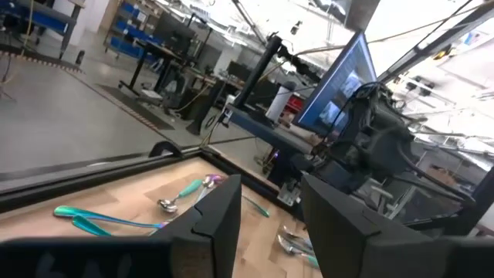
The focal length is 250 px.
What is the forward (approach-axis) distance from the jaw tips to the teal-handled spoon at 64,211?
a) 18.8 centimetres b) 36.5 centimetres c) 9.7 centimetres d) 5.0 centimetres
a
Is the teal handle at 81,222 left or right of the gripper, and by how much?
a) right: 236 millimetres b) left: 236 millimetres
b
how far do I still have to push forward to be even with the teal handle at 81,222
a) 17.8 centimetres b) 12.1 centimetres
a
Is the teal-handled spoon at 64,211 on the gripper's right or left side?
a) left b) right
a
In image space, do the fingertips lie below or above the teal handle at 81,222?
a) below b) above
b
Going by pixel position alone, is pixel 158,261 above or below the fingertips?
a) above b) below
b
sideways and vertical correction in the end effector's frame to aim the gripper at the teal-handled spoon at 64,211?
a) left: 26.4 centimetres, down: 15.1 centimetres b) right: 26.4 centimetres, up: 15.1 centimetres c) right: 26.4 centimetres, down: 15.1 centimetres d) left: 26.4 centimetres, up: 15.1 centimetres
a
